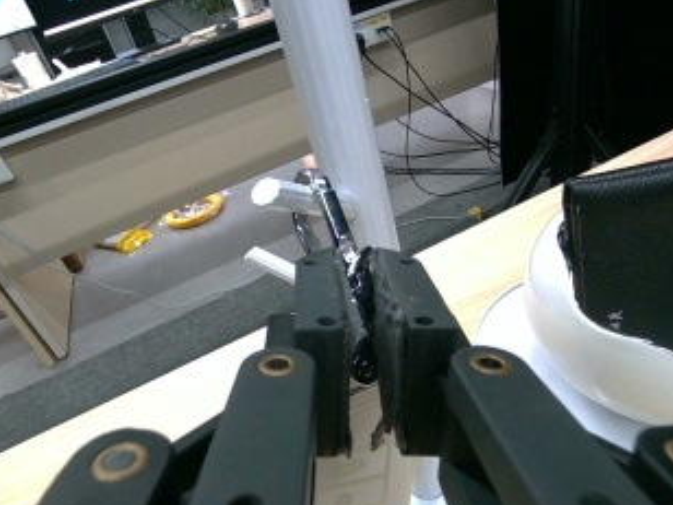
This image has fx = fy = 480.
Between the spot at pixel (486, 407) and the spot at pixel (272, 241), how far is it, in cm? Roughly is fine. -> 184 cm
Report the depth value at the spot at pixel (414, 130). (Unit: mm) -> 2138 mm
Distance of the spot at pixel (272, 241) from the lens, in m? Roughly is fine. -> 1.88 m
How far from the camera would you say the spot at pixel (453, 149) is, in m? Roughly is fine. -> 2.19 m
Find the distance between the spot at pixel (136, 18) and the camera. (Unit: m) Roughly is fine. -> 1.92 m
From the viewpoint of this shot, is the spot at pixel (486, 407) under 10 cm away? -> yes
